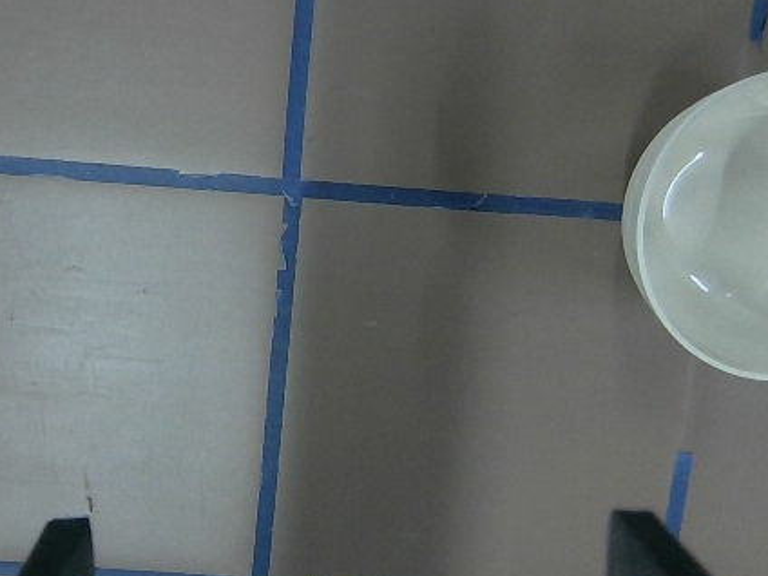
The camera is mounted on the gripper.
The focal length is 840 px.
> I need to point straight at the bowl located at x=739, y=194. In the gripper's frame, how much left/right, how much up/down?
Move the gripper 23.7 centimetres right and 4.2 centimetres up.
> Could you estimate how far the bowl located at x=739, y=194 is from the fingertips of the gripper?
The fingertips are 39.1 centimetres from the bowl.
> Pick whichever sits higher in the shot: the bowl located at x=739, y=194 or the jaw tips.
In the shot, the bowl located at x=739, y=194 appears higher than the jaw tips.
